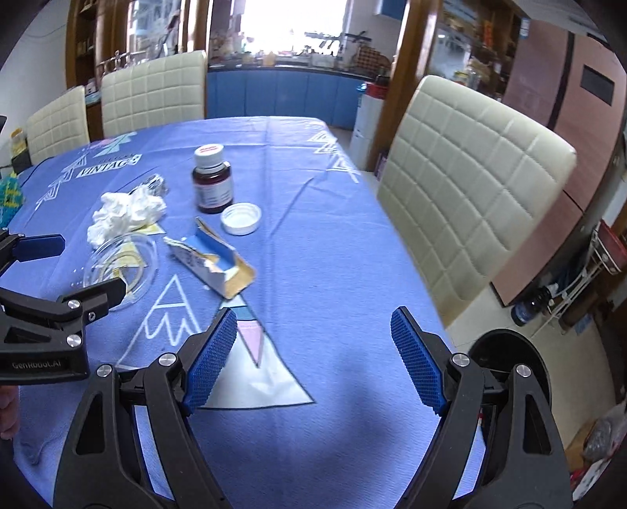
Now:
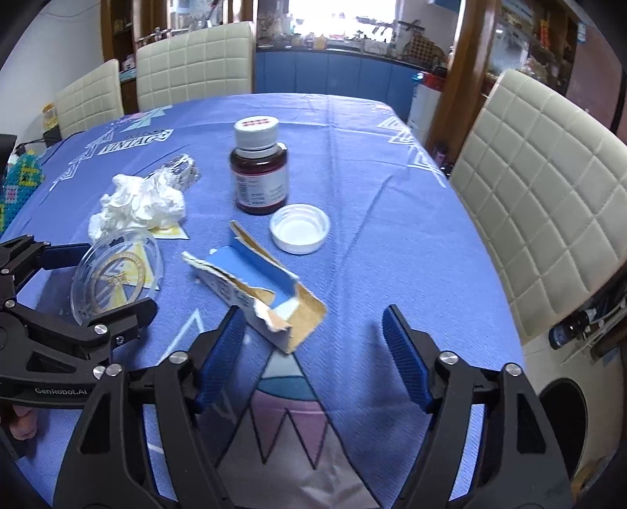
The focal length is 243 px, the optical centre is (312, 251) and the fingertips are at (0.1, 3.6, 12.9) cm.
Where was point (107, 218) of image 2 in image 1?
[110, 227]
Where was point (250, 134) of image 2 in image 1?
[205, 157]
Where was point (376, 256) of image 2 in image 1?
[295, 232]
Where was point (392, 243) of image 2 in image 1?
[308, 224]
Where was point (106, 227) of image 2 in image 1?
[109, 234]
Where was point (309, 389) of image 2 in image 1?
[250, 313]
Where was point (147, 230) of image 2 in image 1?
[136, 231]
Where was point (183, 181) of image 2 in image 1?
[157, 194]
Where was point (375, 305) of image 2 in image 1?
[292, 261]
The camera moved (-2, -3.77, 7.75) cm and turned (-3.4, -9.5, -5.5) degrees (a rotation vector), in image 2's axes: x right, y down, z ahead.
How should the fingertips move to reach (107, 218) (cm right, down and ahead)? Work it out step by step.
Match in image 1: (110, 227)
Lens distortion: too large to triangulate
Depth by eye ≈ 14.2 cm
Right of the camera ≈ -16.7 cm
Down from the camera ≈ -2.7 cm
Offset = (right, down, depth) - fingertips = (-16.7, -2.7, 14.2) - (0.1, 3.6, 12.9) = (-16.8, -6.3, 1.3) cm
Between the fingers? no
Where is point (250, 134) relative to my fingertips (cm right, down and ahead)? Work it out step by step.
Match in image 1: (205, 157)
Lens distortion: too large to triangulate
Depth by eye ≈ 14.3 cm
Right of the camera ≈ -4.1 cm
Down from the camera ≈ -7.8 cm
Offset = (right, down, depth) - fingertips = (-4.1, -7.8, 14.3) - (0.1, 3.6, 12.9) = (-4.2, -11.4, 1.4) cm
Between the fingers? no
